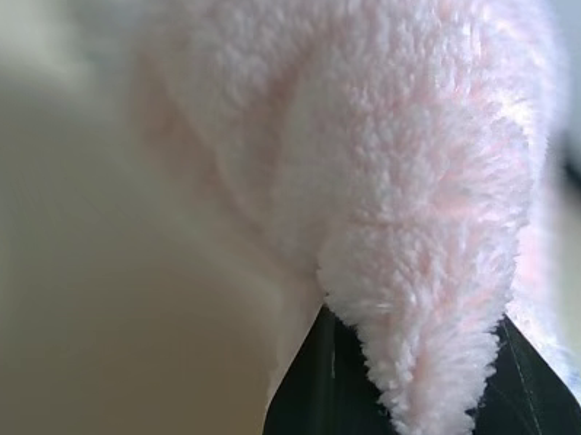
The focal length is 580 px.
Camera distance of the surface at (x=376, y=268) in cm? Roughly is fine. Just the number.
6
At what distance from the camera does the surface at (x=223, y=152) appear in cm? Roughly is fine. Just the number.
9
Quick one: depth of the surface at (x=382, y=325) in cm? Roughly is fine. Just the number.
6
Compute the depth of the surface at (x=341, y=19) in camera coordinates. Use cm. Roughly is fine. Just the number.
8
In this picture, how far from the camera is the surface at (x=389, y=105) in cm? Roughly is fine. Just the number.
7
